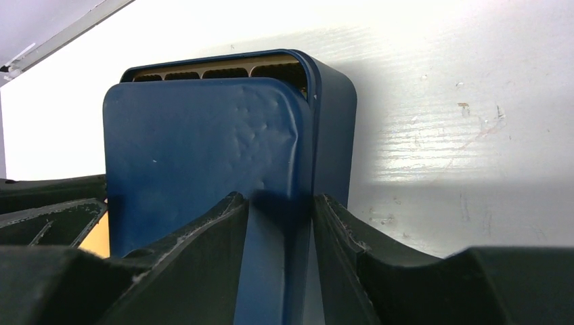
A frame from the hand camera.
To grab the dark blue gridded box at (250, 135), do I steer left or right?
Left, I think.

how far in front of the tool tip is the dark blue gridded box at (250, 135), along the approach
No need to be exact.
Around 0.03 metres to go.

